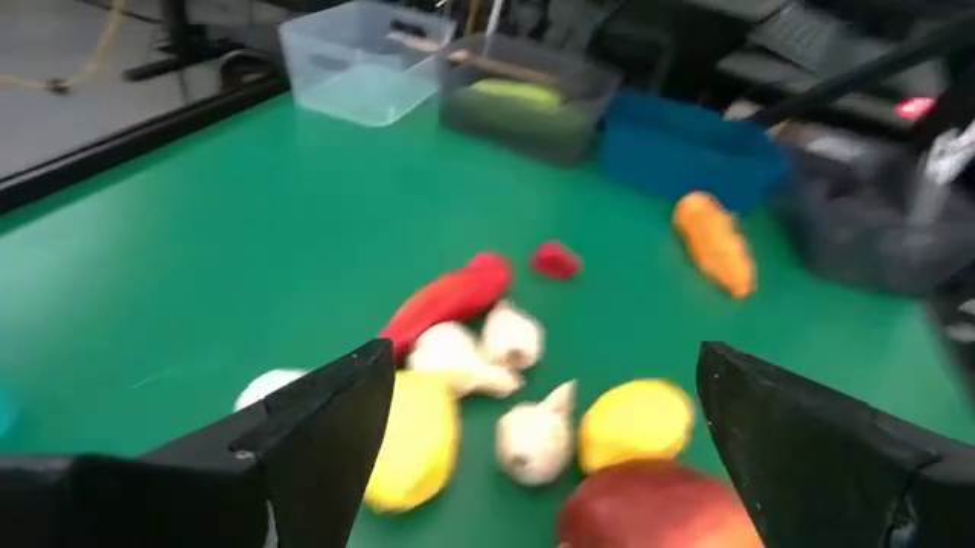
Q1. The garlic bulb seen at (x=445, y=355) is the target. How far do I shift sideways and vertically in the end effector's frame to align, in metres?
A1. It's 0.037 metres left and 0.081 metres down.

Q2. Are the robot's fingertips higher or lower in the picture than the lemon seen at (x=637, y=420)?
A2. In the picture, the robot's fingertips appear higher than the lemon seen at (x=637, y=420).

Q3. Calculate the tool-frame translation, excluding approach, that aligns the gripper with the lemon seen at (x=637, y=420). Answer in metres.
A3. Shift 0.064 metres right and 0.099 metres down.

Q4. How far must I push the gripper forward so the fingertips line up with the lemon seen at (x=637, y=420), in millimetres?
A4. Looks like 116 millimetres.

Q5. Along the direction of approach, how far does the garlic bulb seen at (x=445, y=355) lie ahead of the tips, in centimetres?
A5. That'd be 15.3 centimetres.

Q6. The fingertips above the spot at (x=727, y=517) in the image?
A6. Yes.

